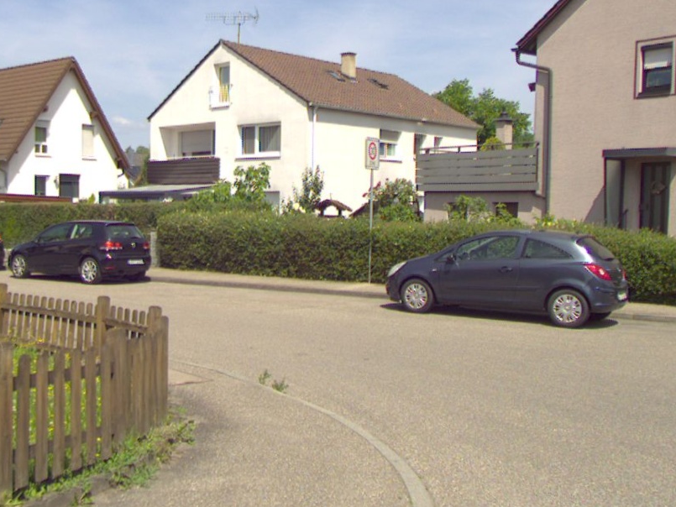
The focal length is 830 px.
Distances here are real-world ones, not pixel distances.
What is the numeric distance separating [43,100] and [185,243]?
20955mm

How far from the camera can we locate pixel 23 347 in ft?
24.3

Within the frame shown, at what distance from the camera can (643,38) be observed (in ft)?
69.8

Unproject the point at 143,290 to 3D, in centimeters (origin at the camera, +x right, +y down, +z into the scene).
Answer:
(-414, 77, 1730)

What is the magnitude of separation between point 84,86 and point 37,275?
22267 mm

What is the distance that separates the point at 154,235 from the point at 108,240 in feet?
11.7

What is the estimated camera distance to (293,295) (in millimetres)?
17165

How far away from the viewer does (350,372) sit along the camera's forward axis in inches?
346

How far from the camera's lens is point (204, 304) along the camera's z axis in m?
15.1

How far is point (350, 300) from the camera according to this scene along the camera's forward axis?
1630 cm

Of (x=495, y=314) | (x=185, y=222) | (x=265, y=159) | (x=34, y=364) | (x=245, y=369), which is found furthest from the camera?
(x=265, y=159)

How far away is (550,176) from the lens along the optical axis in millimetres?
23123

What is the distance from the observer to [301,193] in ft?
104

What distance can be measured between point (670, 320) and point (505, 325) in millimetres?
3305

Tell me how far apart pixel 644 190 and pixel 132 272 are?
1251 cm

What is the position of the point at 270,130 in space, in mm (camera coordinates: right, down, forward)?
(-2732, -4714, 33264)

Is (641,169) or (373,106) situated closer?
(641,169)

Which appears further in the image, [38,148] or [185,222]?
[38,148]

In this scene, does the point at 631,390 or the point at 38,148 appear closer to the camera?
the point at 631,390

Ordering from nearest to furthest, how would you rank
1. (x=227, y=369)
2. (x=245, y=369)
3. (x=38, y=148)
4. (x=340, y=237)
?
(x=227, y=369) < (x=245, y=369) < (x=340, y=237) < (x=38, y=148)

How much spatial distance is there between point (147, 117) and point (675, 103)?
23.2 m

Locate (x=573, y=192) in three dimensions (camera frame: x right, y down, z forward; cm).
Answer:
(587, -150, 2266)

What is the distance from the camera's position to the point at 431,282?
14.8m
